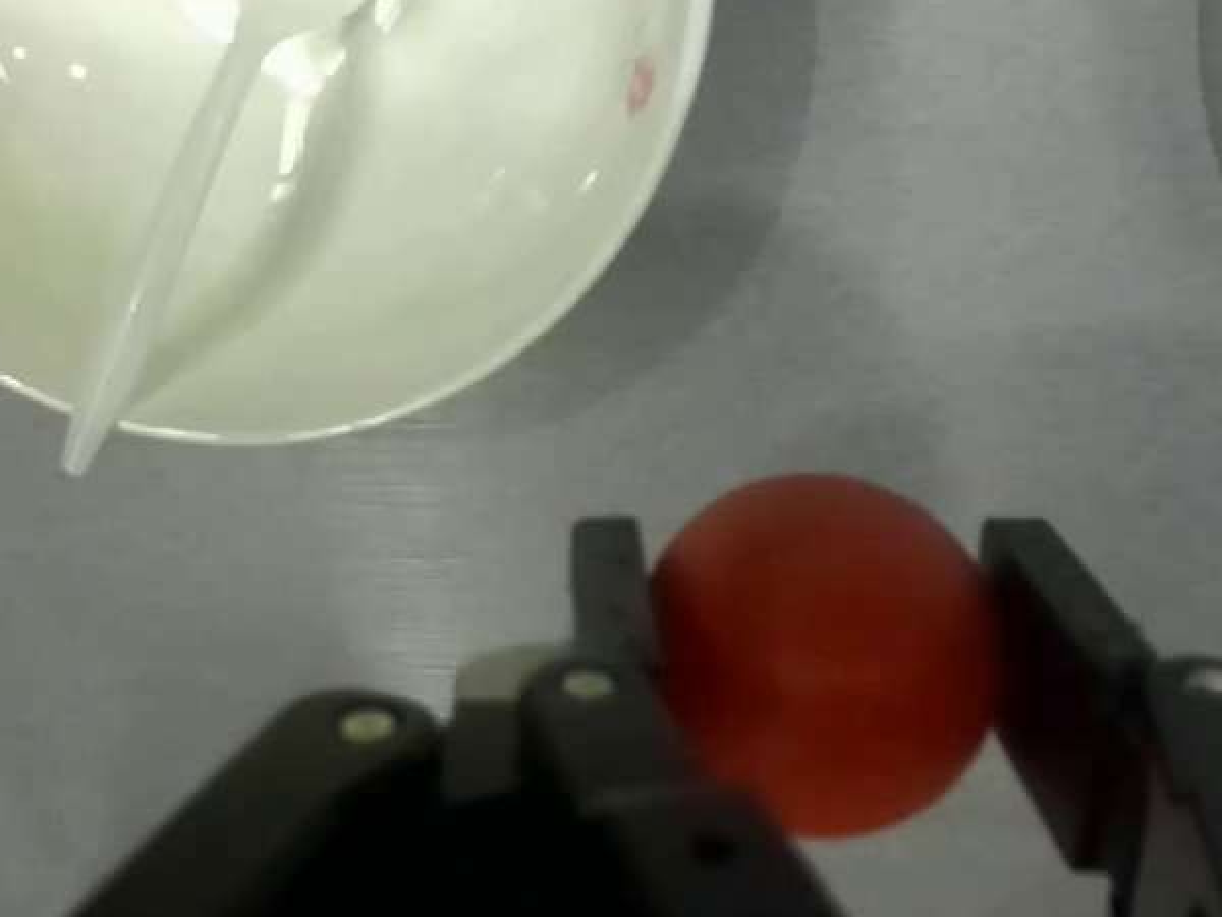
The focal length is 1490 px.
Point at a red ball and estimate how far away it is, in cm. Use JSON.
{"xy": [823, 604], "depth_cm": 15.3}
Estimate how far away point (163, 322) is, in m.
0.290
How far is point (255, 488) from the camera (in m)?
0.366
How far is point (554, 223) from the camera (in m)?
0.266
